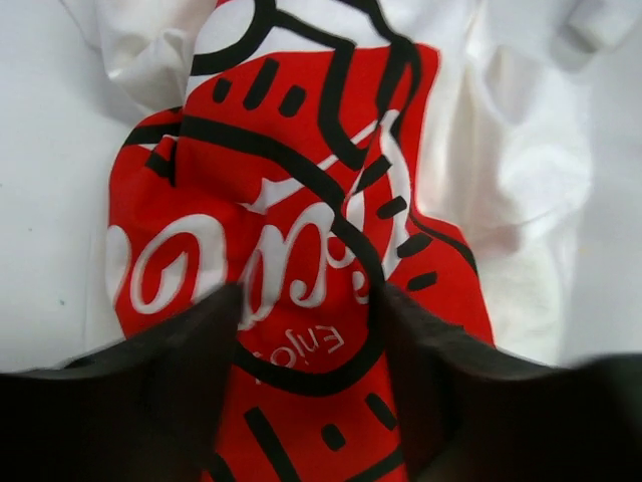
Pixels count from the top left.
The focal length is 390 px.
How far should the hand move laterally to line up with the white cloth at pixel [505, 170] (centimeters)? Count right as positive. 8.3
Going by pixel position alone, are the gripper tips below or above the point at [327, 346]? above
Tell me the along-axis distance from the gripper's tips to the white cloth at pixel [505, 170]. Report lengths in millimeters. 48
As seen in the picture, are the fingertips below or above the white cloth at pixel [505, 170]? below
